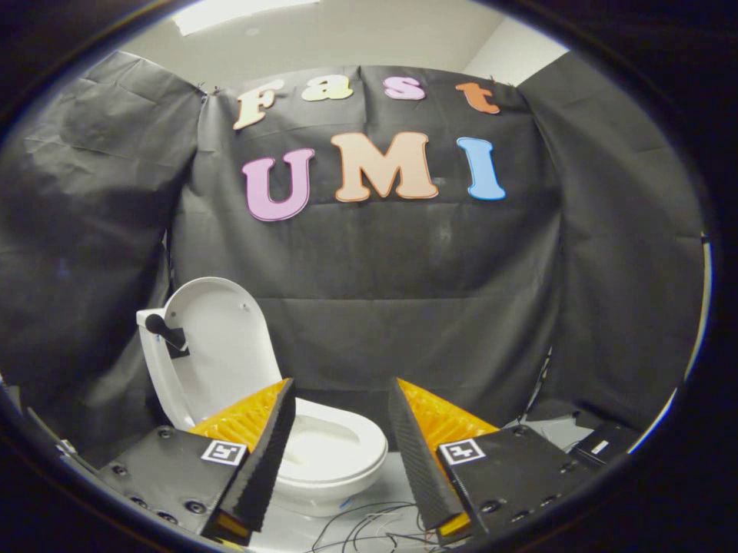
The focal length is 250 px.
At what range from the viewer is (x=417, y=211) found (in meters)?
0.80

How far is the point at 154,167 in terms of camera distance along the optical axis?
2.004 feet

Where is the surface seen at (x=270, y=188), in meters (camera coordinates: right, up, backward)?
(-0.360, 0.384, -0.842)

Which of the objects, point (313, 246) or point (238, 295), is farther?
point (313, 246)

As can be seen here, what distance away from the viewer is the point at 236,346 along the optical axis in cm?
59.3

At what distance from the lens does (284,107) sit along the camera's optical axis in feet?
2.56

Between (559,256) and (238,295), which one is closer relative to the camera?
(238,295)

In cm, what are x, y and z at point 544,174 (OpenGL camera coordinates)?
(73.8, 48.9, -77.0)

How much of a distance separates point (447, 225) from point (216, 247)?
873mm

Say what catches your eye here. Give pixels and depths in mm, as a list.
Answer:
- toilet lid (220, 346): 544 mm

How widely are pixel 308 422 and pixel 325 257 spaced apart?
1.960ft

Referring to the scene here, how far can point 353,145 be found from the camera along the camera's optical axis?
77.1 cm

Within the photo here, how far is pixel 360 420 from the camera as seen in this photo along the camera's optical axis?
19.04 inches

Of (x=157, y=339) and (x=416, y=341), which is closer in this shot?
(x=157, y=339)

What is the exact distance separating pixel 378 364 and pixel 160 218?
1.09 m

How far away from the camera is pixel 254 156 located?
0.83 meters

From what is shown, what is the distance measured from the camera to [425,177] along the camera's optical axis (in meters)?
0.78

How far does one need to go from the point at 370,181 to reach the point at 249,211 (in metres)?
0.48
